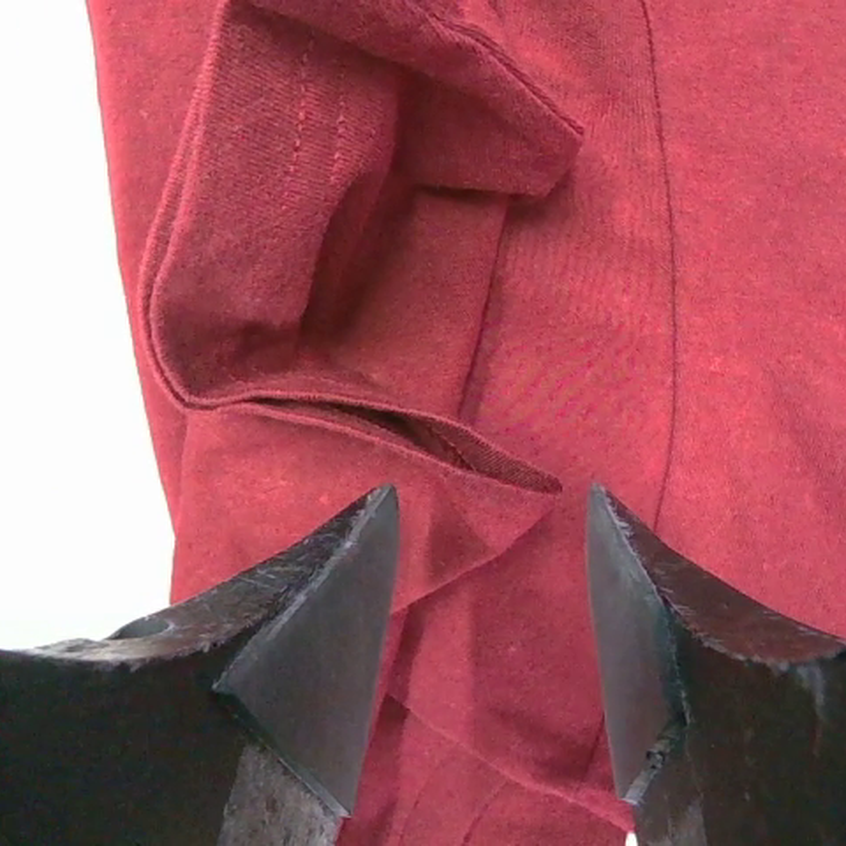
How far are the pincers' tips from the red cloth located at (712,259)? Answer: roughly 7.5 centimetres
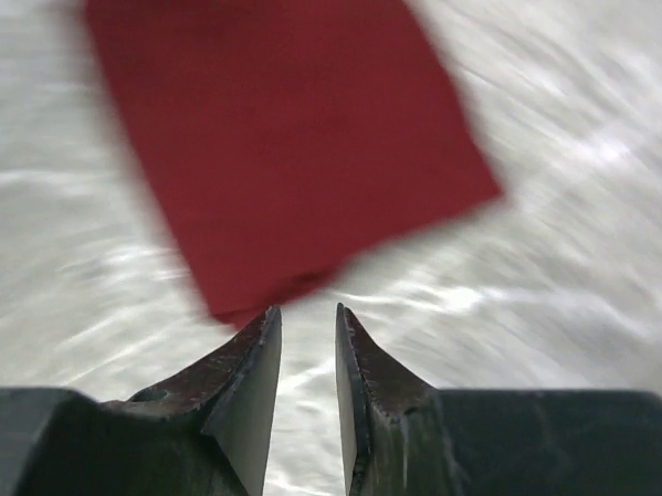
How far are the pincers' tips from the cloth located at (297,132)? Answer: roughly 16.5 centimetres
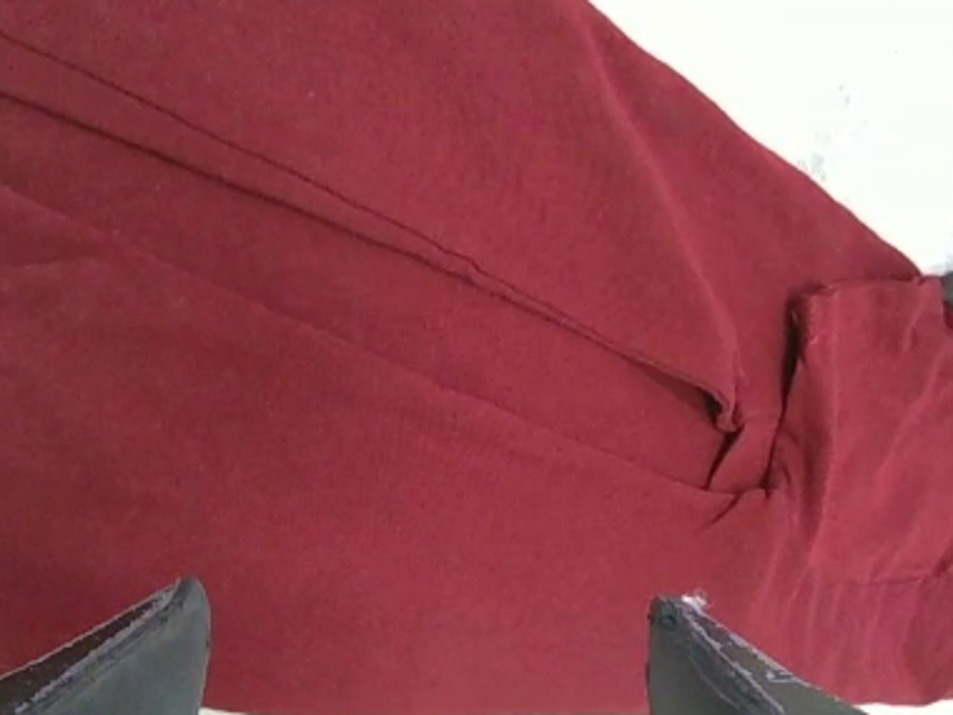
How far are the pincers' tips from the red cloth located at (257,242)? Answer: roughly 15.9 centimetres
